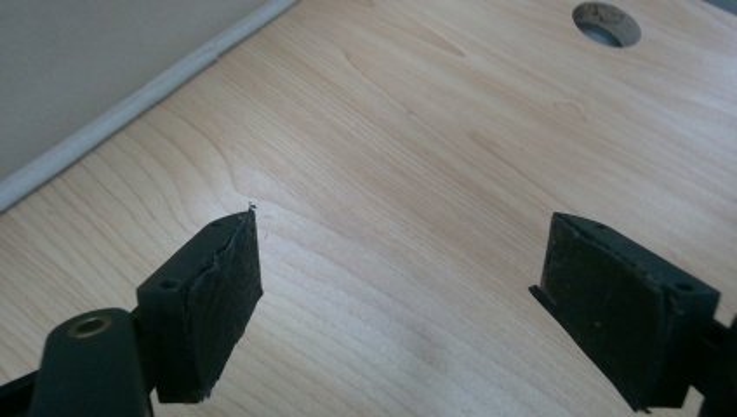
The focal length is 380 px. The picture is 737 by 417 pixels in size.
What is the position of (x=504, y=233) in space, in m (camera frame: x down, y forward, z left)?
(0.013, 0.185, -0.067)

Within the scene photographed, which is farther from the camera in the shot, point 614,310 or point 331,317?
point 331,317

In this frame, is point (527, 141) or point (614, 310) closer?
point (614, 310)

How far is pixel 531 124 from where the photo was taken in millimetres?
220

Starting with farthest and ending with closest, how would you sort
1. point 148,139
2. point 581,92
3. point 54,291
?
point 581,92, point 148,139, point 54,291

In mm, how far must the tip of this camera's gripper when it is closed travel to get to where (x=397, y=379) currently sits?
72

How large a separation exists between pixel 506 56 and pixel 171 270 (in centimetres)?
24.3

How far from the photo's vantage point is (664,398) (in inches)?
2.68

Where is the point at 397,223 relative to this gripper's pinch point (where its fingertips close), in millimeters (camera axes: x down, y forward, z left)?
(1, 69, -5)

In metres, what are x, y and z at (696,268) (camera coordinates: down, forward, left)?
(0.030, 0.186, -0.163)

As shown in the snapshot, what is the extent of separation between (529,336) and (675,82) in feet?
0.69

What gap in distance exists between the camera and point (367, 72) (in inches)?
8.90

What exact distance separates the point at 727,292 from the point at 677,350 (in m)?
0.17

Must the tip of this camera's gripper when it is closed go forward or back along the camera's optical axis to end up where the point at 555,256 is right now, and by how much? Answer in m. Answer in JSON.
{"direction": "back", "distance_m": 0.020}

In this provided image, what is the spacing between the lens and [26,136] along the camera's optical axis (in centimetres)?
16.1

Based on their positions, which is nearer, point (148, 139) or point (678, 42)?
point (148, 139)

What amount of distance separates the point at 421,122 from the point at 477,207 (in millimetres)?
58

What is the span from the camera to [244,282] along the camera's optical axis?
0.09 m

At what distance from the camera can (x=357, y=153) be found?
0.20 meters

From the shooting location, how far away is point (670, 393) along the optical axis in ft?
0.22

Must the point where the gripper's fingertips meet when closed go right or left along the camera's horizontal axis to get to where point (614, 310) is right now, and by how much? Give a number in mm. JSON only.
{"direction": "right", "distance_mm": 41}

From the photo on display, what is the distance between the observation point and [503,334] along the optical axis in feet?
0.53

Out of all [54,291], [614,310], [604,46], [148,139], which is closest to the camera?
[614,310]

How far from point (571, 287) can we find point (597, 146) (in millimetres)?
164

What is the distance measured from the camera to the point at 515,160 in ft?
0.68

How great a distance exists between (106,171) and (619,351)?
209 millimetres

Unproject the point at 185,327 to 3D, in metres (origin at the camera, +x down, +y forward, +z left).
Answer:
(0.021, 0.065, 0.031)
